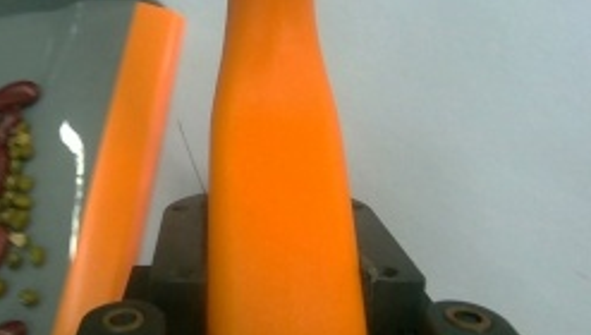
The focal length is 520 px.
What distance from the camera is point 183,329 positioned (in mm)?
76

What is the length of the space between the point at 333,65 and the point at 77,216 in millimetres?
93

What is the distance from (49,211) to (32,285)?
0.022 m

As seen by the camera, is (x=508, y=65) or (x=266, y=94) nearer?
(x=266, y=94)

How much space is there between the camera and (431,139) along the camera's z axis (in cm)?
16.4

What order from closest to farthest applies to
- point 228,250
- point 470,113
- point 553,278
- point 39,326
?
point 228,250, point 39,326, point 553,278, point 470,113

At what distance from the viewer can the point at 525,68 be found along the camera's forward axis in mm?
179

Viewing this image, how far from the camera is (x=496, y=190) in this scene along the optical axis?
0.519 feet

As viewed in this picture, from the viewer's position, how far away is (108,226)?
5.41 inches

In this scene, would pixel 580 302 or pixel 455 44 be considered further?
pixel 455 44

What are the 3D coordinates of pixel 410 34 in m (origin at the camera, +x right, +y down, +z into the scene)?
(0.036, -0.043, 0.182)

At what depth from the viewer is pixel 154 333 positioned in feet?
0.216

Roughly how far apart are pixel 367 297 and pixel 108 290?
0.263 feet

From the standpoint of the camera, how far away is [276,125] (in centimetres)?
9.0

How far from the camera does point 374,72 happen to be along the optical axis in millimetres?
173

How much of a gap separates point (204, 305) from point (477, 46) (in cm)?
14.0

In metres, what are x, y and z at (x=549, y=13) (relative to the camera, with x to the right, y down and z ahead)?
(0.082, -0.050, 0.191)

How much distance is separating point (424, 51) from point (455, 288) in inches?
3.06

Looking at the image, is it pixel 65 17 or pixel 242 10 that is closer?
pixel 242 10

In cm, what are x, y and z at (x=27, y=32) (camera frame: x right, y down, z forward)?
(-9.1, -4.6, 16.9)

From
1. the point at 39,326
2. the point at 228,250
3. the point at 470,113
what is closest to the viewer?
the point at 228,250

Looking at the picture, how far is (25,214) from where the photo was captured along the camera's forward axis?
0.141 metres

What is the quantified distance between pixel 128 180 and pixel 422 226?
0.084 m
